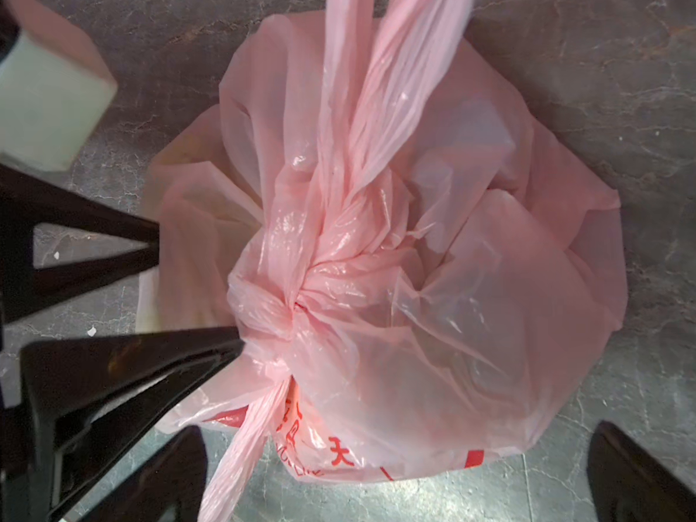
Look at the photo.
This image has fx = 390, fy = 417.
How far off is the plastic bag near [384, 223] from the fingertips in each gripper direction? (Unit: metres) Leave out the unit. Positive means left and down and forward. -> (0.00, -0.02, 0.08)
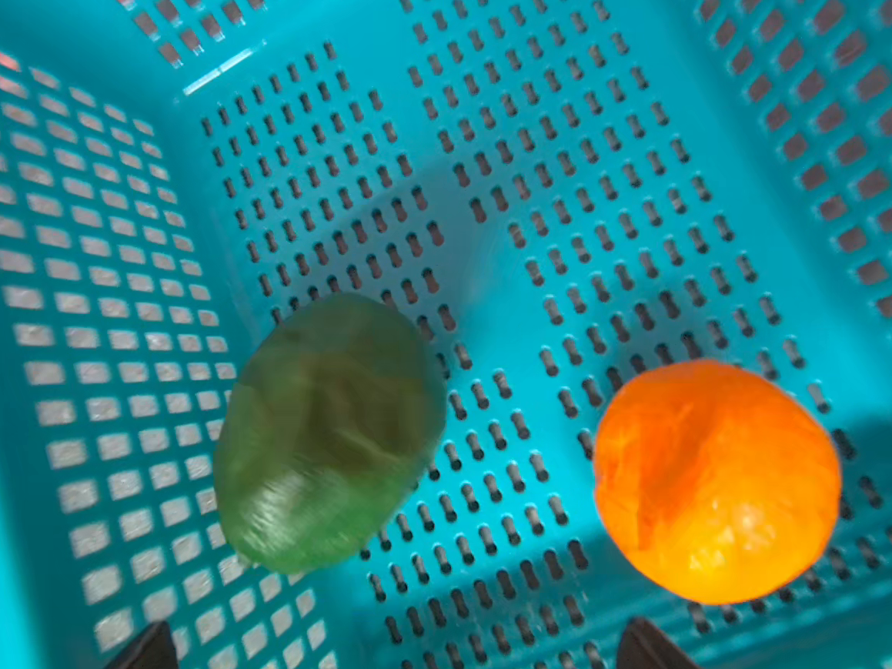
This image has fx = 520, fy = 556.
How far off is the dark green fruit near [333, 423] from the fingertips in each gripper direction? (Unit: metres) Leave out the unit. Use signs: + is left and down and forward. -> (0.01, -0.01, 0.05)
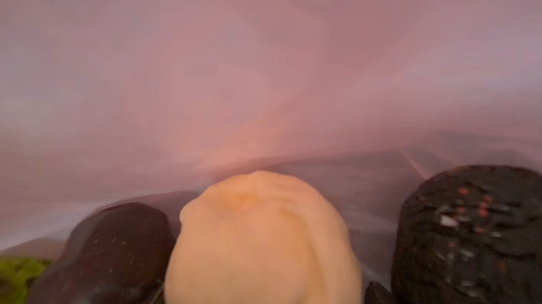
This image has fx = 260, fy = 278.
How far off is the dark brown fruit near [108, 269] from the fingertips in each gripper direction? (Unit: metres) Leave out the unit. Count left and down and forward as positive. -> (0.06, -0.01, 0.01)
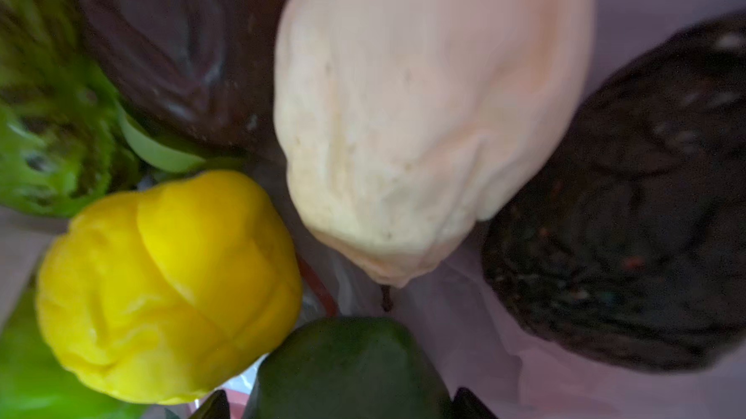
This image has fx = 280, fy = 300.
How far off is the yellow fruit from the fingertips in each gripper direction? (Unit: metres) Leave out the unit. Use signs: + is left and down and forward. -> (0.04, -0.05, 0.00)
